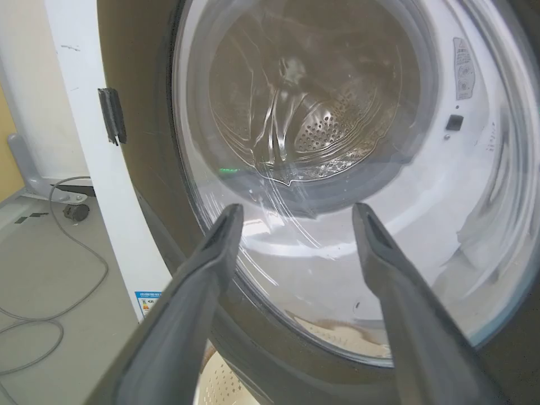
- Estimate the camera's range to the point at <36, 268>.
- Approx. 77.2 centimetres
- Estimate how far the point at <10, 327> lies from the point at <20, 61> in the physical scene.
- Approx. 70.0 centimetres
- Give the range difference of the point at <20, 61> relative to the point at <10, 327>.
- Approx. 17.1 centimetres
